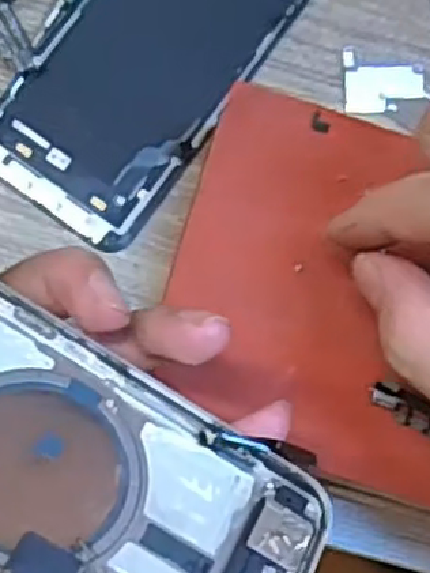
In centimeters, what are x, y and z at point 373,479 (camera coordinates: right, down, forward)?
(5.0, 6.1, 29.0)

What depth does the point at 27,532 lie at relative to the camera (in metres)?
0.21

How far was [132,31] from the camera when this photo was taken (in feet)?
1.16

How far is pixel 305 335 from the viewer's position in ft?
0.98

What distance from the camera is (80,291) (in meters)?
0.24

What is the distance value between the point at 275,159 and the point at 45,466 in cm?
13.4

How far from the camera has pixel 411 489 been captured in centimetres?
29.1

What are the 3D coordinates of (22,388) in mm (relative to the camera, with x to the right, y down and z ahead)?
(-50, 26, 235)

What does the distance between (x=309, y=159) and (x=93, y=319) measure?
10.8cm

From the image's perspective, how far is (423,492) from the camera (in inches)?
11.49

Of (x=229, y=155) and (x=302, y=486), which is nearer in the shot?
(x=302, y=486)

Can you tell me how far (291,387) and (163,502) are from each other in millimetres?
76

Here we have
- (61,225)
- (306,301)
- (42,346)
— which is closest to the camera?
(42,346)

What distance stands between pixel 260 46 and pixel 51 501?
0.20m

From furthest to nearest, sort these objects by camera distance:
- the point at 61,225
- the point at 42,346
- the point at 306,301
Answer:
the point at 61,225 → the point at 306,301 → the point at 42,346

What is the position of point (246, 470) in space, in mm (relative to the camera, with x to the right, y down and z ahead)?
(9, 50, 246)

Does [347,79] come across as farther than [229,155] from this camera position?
Yes

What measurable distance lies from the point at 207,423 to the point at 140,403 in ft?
0.06

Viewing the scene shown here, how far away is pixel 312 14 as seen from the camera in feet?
1.19

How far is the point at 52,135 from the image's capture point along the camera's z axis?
338mm

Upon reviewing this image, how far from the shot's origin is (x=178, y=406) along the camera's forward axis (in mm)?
243

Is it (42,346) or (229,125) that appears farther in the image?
(229,125)

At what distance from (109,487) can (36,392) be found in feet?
0.10
